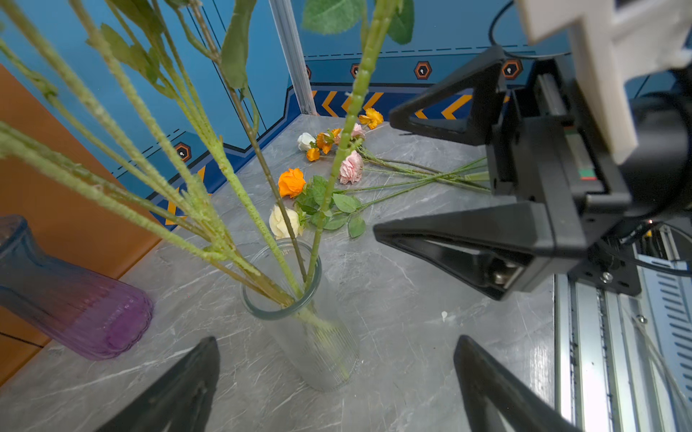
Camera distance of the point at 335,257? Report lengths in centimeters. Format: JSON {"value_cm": 43.6}
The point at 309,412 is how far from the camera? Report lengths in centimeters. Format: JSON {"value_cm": 29.7}
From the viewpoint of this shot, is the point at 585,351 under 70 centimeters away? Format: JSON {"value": true}
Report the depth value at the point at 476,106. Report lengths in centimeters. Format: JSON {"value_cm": 17.6}
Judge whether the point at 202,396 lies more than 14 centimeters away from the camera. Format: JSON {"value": false}
